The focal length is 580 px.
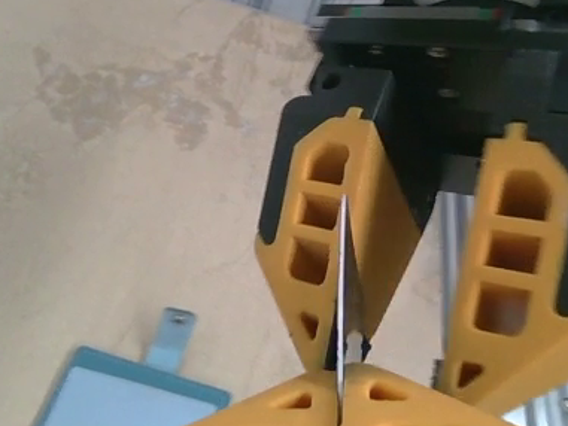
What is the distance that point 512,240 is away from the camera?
118 mm

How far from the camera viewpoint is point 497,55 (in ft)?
0.418

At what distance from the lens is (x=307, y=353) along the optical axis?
0.132m

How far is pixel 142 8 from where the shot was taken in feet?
1.973

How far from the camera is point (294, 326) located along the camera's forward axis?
13.5cm

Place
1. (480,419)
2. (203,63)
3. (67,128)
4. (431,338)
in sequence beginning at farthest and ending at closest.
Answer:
(203,63), (67,128), (431,338), (480,419)

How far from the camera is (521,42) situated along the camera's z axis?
4.92 inches

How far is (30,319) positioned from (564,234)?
0.371 meters

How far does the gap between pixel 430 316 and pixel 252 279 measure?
0.488ft

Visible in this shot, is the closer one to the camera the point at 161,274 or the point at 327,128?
the point at 327,128

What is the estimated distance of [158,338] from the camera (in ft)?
1.298

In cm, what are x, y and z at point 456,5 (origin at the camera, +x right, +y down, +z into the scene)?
(4.6, -5.5, 14.7)

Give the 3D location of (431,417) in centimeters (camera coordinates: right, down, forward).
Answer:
(1.9, 2.6, 7.3)

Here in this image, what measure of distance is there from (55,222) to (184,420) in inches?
6.91

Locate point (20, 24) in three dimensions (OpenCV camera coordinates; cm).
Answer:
(-24.4, -17.5, 54.7)

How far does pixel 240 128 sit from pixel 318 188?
411 mm

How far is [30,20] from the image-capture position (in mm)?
554

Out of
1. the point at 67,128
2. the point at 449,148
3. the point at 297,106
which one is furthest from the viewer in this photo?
the point at 67,128

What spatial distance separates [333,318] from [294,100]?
5.6 cm

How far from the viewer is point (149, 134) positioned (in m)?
0.511

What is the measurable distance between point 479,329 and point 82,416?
0.313 m

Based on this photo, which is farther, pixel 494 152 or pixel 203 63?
pixel 203 63

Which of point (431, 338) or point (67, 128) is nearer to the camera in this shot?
point (431, 338)
